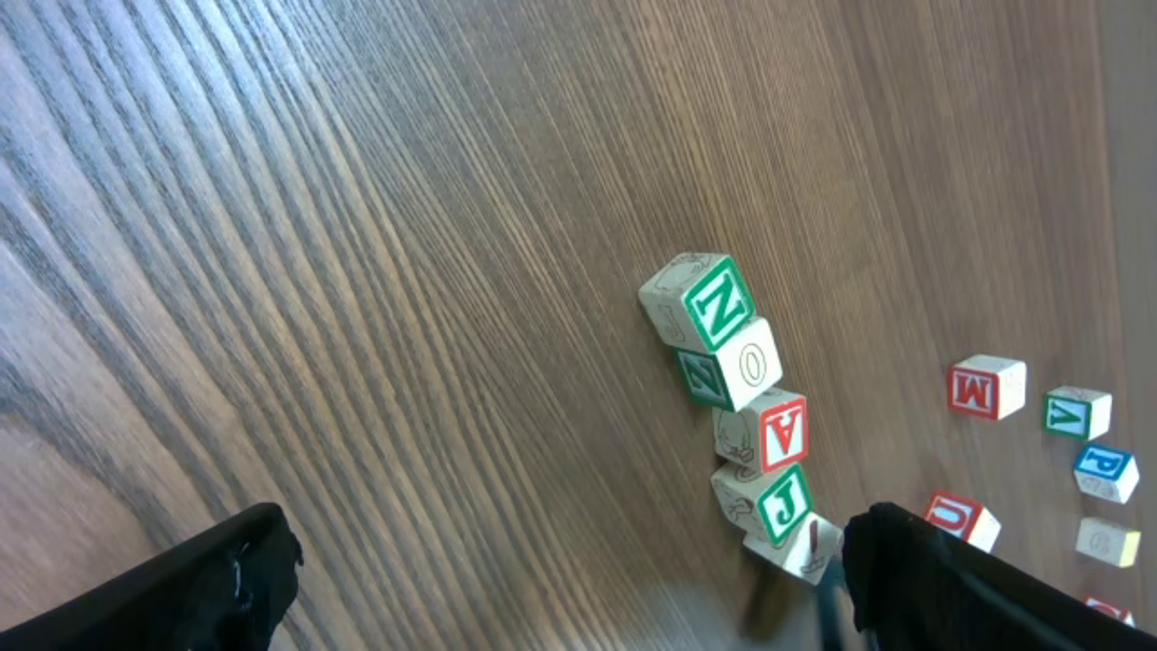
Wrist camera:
Measuring horizontal pixel position from the image's left edge, is the white cube at (x=986, y=378) farther from that edge than the green-faced cube at (x=696, y=301)?
=> yes
Counting objects from the left edge of the photo, would the green-faced cube at (x=696, y=301) be counted before the white cube at (x=986, y=378)?
=> yes
Starting a slow upward pan at the bottom of the picture, which would a viewer see before the other: the green-faced cube at (x=696, y=301) or the blue-faced cube at (x=1107, y=471)?
=> the blue-faced cube
